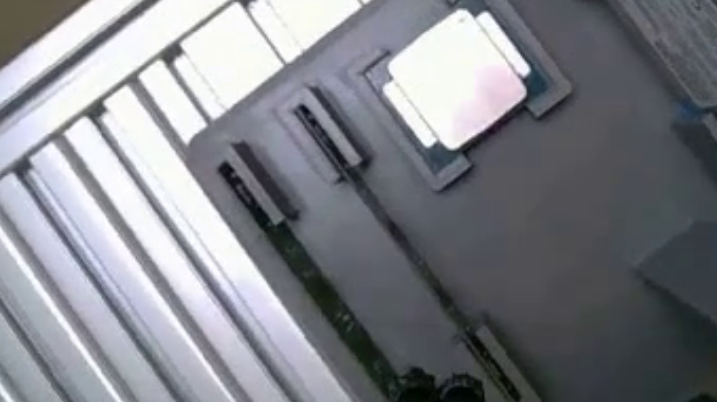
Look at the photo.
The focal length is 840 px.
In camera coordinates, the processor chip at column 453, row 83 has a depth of 31.0 centimetres.
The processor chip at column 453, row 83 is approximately 5.0 centimetres in width.
